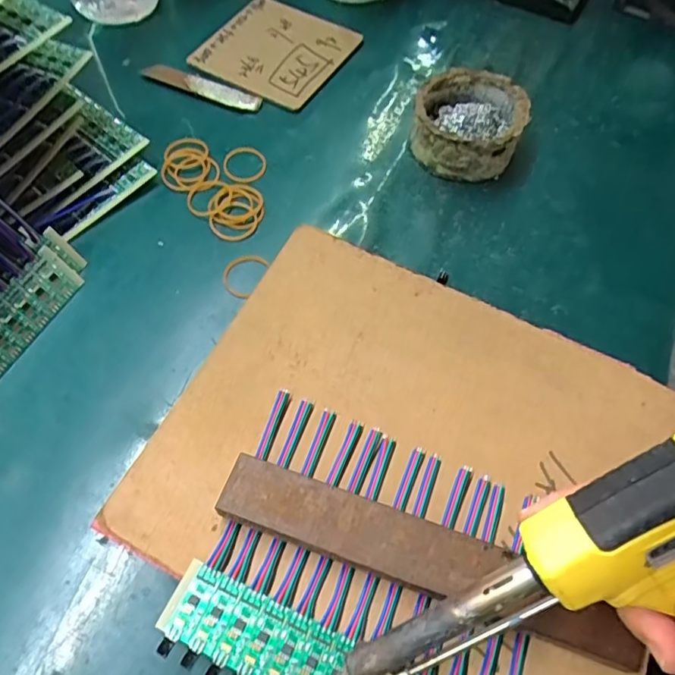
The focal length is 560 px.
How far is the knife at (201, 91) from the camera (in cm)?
45.6
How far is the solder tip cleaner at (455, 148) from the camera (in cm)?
41.6
